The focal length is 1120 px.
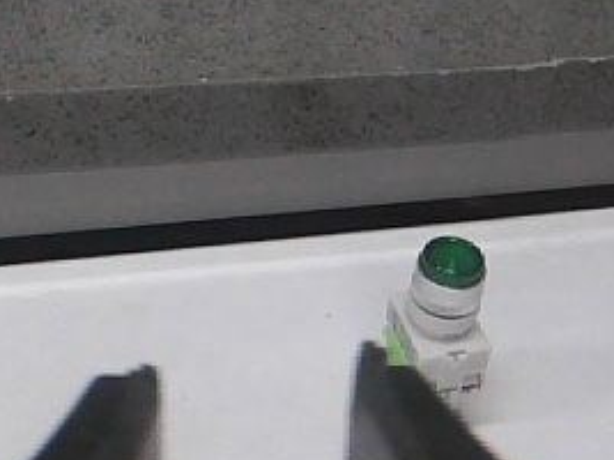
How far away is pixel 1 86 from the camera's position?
0.45m

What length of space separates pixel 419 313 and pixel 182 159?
0.424ft

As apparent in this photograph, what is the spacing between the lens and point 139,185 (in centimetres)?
49.9

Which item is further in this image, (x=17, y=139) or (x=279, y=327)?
(x=279, y=327)

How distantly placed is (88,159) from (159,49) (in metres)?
0.06

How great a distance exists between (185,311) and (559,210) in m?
0.21

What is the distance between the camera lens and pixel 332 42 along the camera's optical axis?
19.79 inches

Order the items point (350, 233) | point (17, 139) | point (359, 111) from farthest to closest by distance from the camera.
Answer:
point (350, 233) → point (359, 111) → point (17, 139)

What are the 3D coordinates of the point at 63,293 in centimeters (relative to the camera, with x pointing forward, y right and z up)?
(50.0, -10.9, -2.8)

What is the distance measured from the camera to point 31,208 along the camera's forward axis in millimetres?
493

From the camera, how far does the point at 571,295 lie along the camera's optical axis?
53.7 cm

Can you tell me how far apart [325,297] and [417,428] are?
41.8cm

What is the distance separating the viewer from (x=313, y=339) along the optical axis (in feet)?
1.63

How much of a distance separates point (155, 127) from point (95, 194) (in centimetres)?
4.7

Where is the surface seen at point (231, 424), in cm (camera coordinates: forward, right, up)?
(45.4, -3.0, -7.8)

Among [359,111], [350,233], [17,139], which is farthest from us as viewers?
[350,233]

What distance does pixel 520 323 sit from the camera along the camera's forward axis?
1.701ft

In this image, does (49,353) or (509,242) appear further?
(509,242)

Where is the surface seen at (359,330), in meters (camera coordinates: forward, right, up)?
(0.504, 0.023, -0.044)

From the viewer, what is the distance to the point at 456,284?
417mm

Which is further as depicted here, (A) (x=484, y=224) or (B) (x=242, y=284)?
(A) (x=484, y=224)

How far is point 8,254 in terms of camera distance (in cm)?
51.1

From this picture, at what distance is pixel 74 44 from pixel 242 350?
0.492 feet
